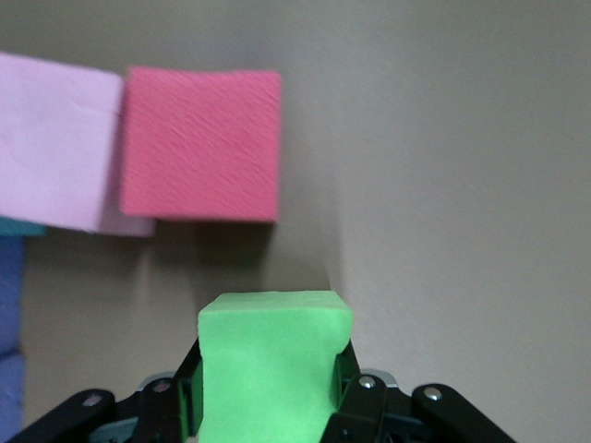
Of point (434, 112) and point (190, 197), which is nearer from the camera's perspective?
point (190, 197)

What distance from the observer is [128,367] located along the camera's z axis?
0.192 meters

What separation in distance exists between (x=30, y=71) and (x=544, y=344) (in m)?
0.280

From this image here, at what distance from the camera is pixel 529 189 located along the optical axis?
203 mm

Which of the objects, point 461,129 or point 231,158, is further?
point 461,129

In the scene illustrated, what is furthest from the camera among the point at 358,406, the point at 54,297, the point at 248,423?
the point at 54,297

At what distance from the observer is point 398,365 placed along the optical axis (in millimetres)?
197

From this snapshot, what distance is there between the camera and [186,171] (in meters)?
0.138

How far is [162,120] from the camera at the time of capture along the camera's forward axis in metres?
0.138

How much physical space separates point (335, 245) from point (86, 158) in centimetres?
12.6

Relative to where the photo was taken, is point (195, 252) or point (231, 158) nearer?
point (231, 158)

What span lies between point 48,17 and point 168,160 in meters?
0.146

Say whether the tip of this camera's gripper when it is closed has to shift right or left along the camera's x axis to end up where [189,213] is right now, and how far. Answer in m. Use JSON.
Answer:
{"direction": "left", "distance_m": 0.031}

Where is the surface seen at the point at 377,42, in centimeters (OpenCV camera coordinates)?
(4.6, -10.4, 20.6)

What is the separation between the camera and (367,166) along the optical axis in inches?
7.94

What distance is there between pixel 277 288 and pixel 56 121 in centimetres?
12.6

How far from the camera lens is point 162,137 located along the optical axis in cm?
13.8

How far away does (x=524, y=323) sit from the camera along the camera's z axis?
200mm

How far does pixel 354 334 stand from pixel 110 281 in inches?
5.38

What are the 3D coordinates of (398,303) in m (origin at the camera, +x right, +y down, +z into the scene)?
(0.056, 0.045, 0.198)

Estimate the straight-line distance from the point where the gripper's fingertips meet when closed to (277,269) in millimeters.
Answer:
48

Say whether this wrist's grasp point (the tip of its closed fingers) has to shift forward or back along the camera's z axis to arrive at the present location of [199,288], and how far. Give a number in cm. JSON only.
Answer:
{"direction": "forward", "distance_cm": 3.2}

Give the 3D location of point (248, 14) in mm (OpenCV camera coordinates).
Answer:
(-28, -121, 205)

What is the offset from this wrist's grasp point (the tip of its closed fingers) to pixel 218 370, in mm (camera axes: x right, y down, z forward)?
(-19, -5, -31)

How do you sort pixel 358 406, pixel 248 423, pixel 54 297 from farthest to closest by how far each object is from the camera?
1. pixel 54 297
2. pixel 248 423
3. pixel 358 406

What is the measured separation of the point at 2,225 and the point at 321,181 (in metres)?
0.158

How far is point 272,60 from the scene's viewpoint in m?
0.204
